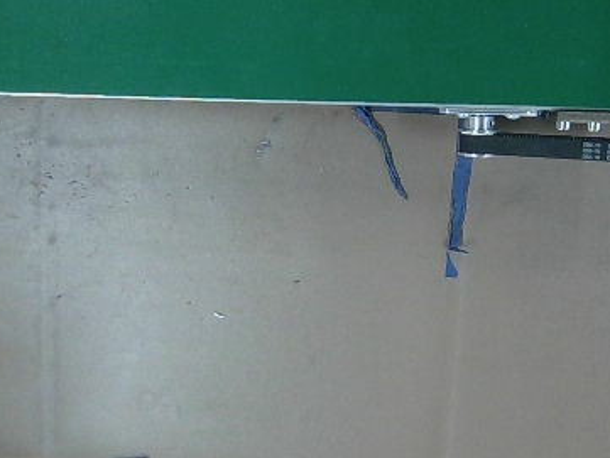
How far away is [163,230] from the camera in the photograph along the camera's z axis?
18.82 inches

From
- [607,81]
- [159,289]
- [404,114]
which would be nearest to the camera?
[607,81]

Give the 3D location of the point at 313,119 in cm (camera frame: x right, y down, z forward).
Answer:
(0.5, -6.4, 45.7)

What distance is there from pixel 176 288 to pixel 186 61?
15.6 centimetres

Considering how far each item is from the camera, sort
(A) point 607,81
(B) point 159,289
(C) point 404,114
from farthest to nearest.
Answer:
(B) point 159,289 > (C) point 404,114 > (A) point 607,81

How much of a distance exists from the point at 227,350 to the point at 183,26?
0.205 metres

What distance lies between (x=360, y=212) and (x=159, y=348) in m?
0.151

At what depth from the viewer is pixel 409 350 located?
0.480m

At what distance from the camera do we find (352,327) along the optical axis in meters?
0.480

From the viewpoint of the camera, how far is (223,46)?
383 mm

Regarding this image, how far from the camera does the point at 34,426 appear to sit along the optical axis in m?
0.510

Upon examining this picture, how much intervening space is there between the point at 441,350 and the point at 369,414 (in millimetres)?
61

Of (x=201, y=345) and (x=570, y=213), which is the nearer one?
(x=570, y=213)

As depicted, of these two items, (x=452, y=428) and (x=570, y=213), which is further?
(x=452, y=428)

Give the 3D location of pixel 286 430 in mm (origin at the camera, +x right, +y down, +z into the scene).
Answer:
(-11, 125, 497)

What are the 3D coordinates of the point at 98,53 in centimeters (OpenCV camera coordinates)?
(-10.2, -8.7, 38.8)

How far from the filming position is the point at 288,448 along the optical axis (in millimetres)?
499

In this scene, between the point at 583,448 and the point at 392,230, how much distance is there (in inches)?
7.05

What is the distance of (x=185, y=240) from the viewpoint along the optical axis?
1.569 ft

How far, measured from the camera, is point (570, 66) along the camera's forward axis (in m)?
0.372

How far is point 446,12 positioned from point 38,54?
202 millimetres

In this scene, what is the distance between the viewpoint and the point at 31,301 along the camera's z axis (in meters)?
0.494
